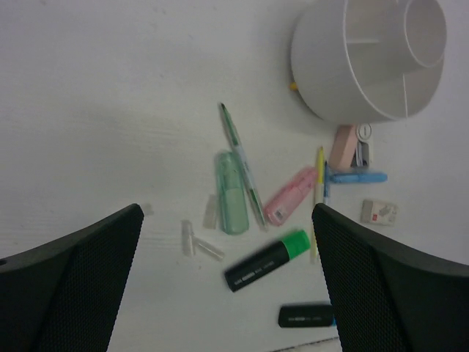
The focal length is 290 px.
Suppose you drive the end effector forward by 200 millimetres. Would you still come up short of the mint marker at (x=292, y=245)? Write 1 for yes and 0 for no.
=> 0
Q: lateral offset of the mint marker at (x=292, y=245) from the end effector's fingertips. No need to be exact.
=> About 68 millimetres to the right, I think.
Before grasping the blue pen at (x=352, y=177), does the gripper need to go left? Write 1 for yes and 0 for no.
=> 0
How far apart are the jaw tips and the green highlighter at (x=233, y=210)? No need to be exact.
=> That's about 143 millimetres.
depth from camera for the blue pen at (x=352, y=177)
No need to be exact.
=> Maybe 356 millimetres.
